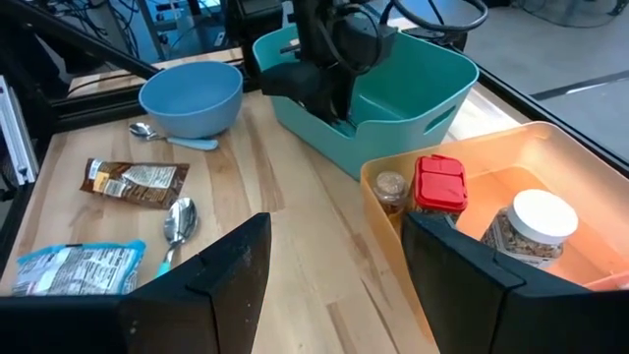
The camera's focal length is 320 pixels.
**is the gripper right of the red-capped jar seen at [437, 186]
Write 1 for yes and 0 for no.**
0

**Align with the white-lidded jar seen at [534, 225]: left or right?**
right

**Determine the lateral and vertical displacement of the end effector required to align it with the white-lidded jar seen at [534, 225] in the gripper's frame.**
right by 156 millimeters, then down by 65 millimeters

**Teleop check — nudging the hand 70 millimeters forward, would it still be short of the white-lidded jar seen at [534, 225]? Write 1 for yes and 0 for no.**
1

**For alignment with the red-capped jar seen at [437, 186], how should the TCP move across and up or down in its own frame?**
right by 107 millimeters, then down by 61 millimeters

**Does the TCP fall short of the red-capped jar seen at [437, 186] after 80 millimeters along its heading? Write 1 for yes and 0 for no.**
1

